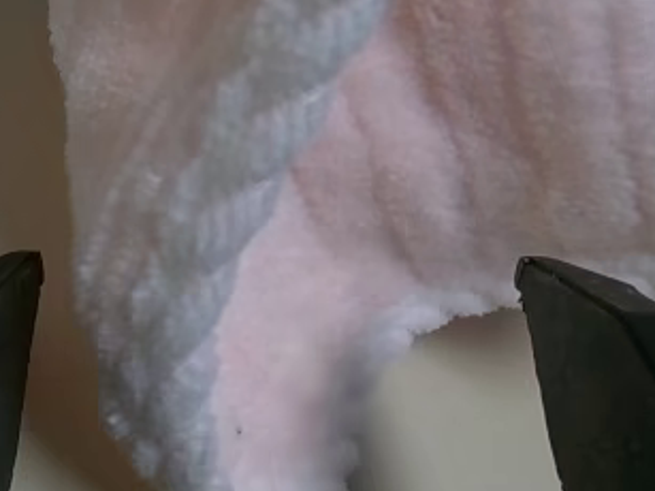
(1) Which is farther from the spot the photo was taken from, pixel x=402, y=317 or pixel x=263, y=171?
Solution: pixel x=402, y=317
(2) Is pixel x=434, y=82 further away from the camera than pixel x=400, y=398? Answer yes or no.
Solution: no
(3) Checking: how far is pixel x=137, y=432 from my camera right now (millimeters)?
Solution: 100 millimetres
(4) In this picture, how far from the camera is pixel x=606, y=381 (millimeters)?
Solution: 101 millimetres
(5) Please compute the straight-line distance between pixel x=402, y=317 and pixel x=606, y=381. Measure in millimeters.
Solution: 55 millimetres
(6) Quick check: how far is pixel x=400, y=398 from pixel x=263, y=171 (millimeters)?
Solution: 87 millimetres
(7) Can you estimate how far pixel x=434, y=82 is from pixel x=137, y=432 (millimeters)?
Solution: 71 millimetres
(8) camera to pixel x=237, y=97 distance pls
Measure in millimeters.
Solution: 86 millimetres
